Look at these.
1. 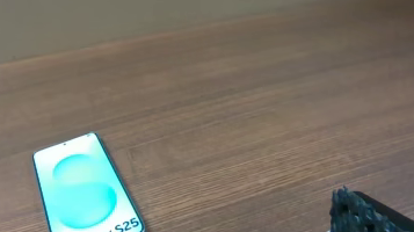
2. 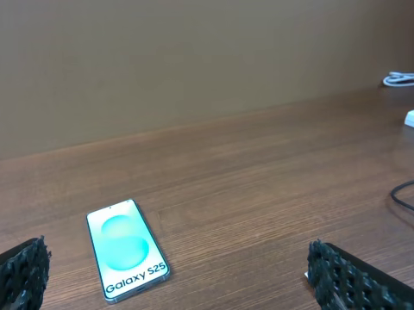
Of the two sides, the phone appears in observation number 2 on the left.
